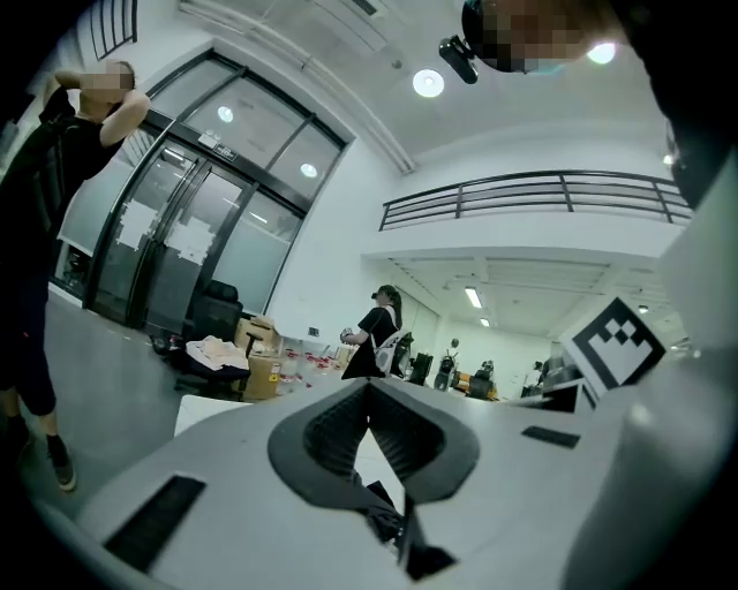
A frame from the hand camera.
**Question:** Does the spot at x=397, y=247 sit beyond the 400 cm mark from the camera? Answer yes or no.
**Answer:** No

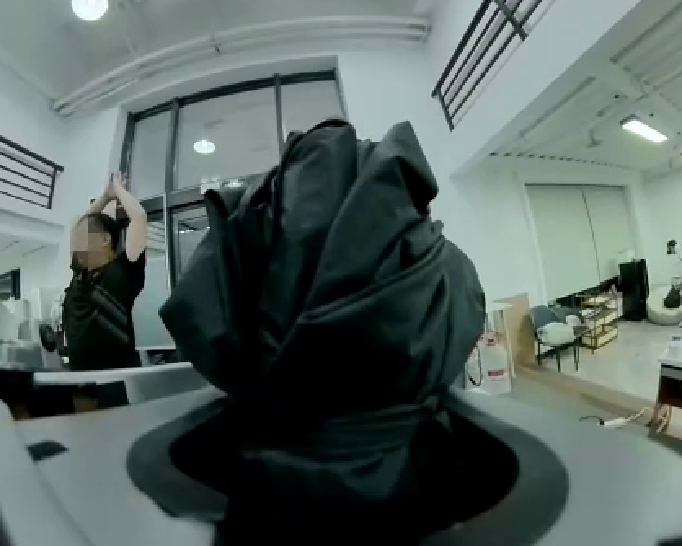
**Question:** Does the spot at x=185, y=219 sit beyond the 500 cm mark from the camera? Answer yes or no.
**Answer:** No

